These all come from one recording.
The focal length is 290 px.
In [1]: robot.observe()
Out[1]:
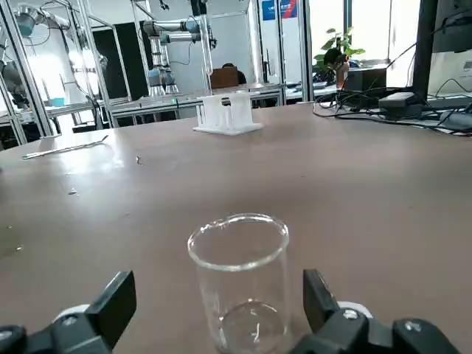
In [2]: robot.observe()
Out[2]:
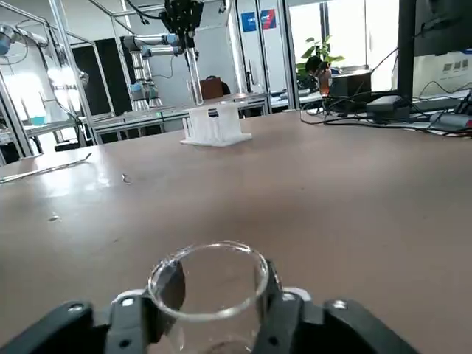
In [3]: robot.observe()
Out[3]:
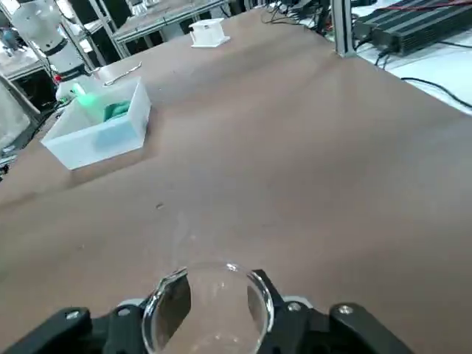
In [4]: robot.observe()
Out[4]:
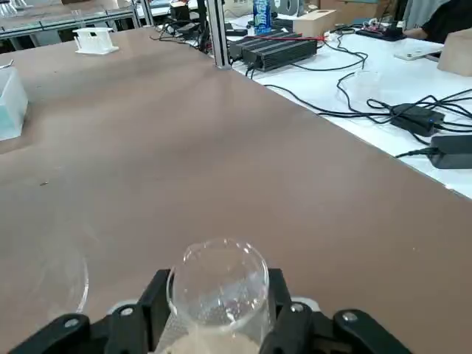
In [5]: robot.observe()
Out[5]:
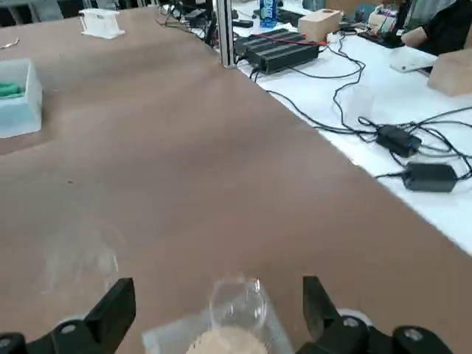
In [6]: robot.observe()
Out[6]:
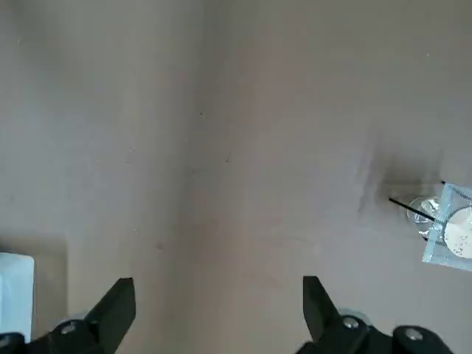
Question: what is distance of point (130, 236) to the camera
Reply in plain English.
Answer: The distance between the lens and point (130, 236) is 591 mm.

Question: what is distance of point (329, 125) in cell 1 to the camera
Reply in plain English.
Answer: Point (329, 125) in cell 1 has a depth from the camera of 734 mm.

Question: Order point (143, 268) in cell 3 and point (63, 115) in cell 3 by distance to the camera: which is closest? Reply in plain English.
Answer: Of point (143, 268) in cell 3 and point (63, 115) in cell 3, the shallower in depth is point (143, 268) in cell 3.

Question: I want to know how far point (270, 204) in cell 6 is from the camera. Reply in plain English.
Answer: Point (270, 204) in cell 6 sits 570 mm from the camera.

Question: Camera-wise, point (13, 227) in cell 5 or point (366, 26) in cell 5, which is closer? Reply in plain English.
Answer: Of point (13, 227) in cell 5 and point (366, 26) in cell 5, nearest the camera position is point (13, 227) in cell 5.

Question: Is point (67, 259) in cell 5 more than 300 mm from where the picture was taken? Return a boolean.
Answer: true

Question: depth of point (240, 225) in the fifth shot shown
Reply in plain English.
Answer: From the look of it, point (240, 225) in the fifth shot shown is 520 mm from the camera.

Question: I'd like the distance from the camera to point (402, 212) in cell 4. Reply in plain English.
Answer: Point (402, 212) in cell 4 lies at roughly 401 mm from the camera.

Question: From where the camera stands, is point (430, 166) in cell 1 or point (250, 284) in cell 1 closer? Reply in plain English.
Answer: Point (430, 166) in cell 1 and point (250, 284) in cell 1 differ in depth, and the closer of them is point (250, 284) in cell 1.

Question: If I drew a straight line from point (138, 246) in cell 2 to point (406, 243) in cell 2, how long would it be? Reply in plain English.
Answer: From point (138, 246) in cell 2 to point (406, 243) in cell 2 it is 236 mm.

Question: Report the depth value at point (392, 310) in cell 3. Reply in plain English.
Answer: From the look of it, point (392, 310) in cell 3 is 304 mm from the camera.

